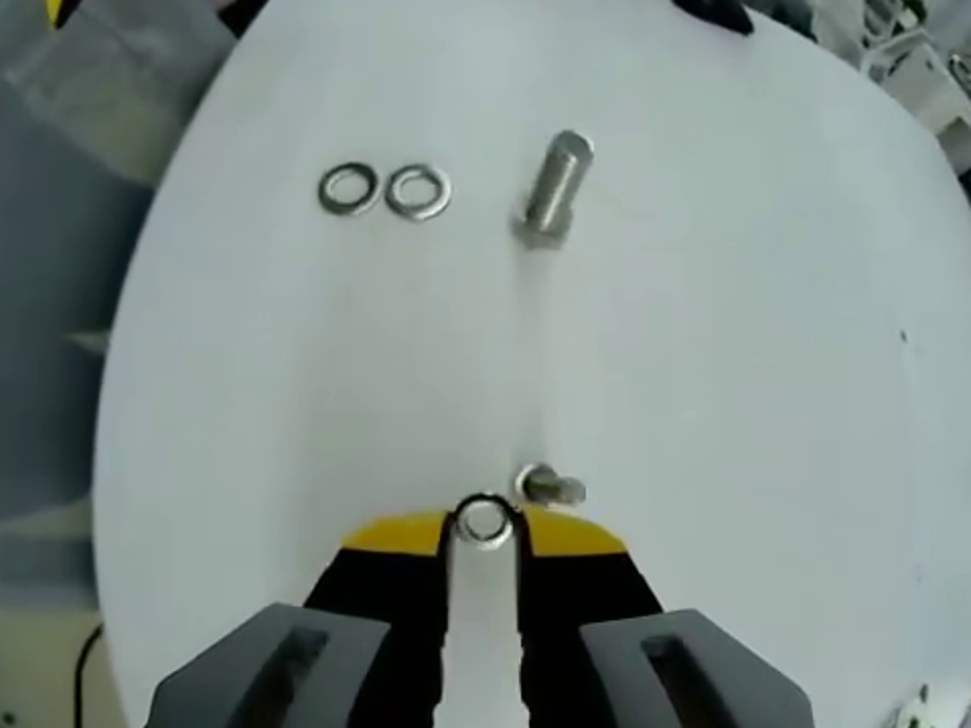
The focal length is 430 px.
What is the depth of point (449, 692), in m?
0.145
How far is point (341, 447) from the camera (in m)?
0.180
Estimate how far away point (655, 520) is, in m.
0.178
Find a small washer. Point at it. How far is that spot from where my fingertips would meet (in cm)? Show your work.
Where the fingertips would meet: pixel (483, 519), depth ≈ 12.5 cm
Small washer: pixel (412, 173), depth ≈ 22.7 cm
Forward = object depth - fingertip depth = 22.7 - 12.5 = 10.2 cm
Right of the fingertips ≈ -3.6 cm
Down from the fingertips ≈ -14.4 cm
Distance = √(forward² + right² + down²) = √(10.2² + (-3.6)² + (-14.4)²) = 18.0 cm
